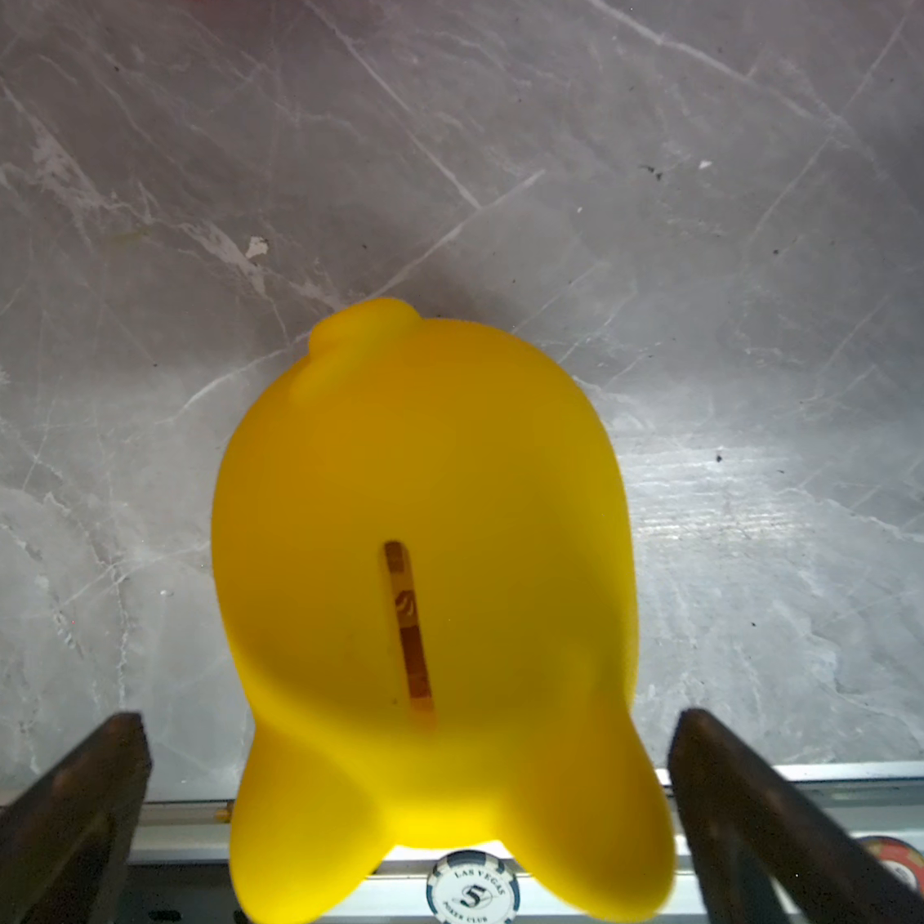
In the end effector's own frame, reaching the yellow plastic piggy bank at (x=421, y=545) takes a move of 0.1 centimeters to the right, 2.9 centimeters up and 1.3 centimeters forward.
